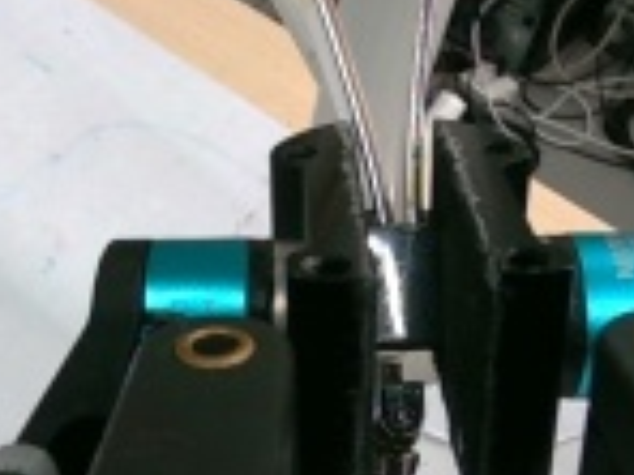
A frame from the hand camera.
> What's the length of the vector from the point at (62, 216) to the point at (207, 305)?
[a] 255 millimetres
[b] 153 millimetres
[a]
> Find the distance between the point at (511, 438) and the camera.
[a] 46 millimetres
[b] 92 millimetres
[b]
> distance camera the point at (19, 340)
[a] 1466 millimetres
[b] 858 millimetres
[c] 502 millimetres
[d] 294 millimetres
[d]
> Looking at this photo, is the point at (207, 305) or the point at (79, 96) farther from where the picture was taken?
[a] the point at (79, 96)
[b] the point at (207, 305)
[a]
